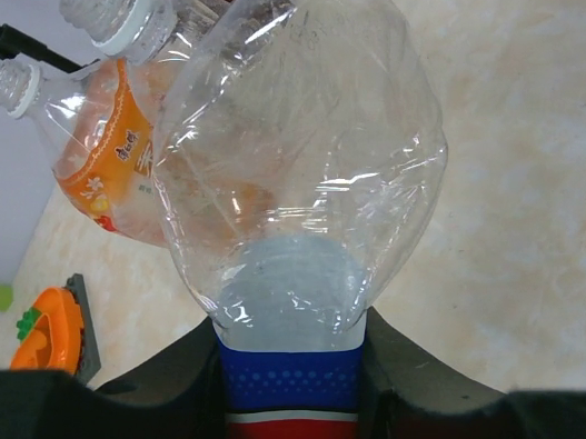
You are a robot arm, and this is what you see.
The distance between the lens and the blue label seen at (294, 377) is 87 mm.
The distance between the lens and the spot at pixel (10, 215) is 656 mm.
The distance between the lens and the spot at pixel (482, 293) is 252 mm.
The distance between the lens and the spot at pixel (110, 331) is 475 mm.
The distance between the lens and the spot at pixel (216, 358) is 90 mm.
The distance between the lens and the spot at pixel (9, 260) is 672 mm.
